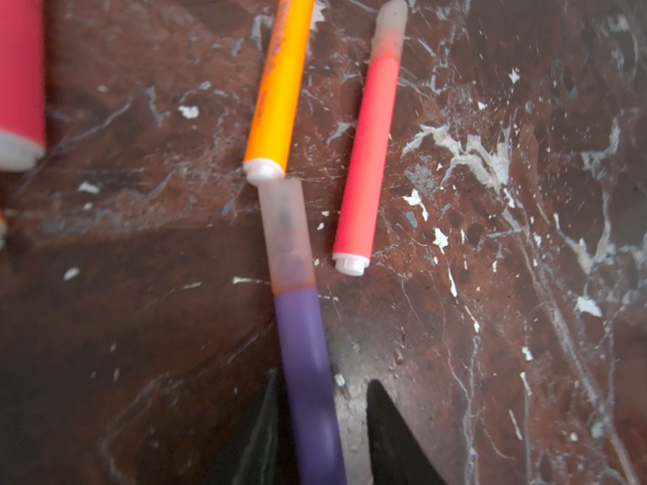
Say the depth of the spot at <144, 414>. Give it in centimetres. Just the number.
8.4

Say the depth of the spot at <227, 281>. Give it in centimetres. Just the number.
9.9

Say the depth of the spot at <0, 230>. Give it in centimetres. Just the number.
7.3

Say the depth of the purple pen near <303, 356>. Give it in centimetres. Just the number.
9.3

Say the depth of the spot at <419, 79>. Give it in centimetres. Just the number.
15.6

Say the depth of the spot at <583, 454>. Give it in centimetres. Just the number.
16.0

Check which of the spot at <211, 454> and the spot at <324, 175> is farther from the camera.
spot at <324, 175>

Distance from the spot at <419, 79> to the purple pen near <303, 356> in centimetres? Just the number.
15.2

